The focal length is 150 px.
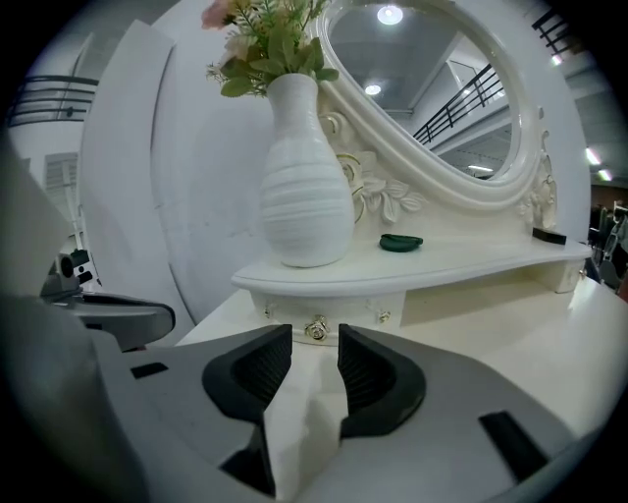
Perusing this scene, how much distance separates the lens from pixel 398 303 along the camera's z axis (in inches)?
5.03

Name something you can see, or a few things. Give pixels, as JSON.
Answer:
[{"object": "raised shelf", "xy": [461, 263]}]

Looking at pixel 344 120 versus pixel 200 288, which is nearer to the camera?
pixel 344 120

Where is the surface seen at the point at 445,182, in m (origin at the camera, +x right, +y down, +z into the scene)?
(0.190, -0.100, 0.162)

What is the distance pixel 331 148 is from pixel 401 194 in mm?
132

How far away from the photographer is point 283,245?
137mm

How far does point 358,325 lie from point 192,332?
247mm

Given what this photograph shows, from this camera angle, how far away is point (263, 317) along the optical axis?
16.4cm

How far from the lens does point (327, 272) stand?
132 mm

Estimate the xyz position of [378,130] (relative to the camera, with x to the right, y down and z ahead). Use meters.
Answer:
(0.087, -0.166, 0.161)

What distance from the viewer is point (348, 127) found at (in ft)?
0.568

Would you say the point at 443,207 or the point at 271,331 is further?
the point at 443,207

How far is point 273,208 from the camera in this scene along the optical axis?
124mm

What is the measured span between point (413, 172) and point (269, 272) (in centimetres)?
22.9

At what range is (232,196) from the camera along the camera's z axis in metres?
0.288

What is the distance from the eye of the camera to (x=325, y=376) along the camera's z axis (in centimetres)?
11.5

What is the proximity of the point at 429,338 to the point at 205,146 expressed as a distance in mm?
543

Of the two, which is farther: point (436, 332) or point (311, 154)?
point (436, 332)
